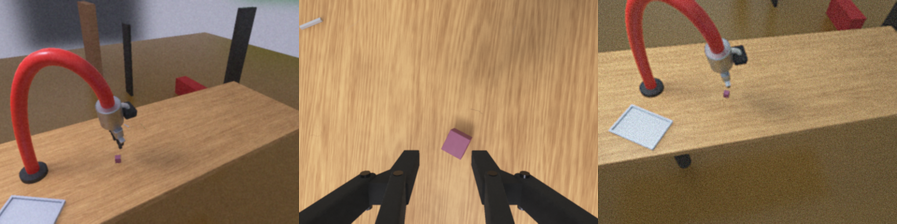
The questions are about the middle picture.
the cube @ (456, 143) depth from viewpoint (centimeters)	20
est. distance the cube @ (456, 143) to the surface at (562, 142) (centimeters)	10
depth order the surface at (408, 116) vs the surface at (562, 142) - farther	surface at (408, 116)
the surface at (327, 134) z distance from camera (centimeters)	26
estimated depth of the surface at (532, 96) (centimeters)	21
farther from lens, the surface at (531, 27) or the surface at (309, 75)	surface at (309, 75)
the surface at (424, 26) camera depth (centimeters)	23
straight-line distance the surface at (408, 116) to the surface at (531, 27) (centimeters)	16
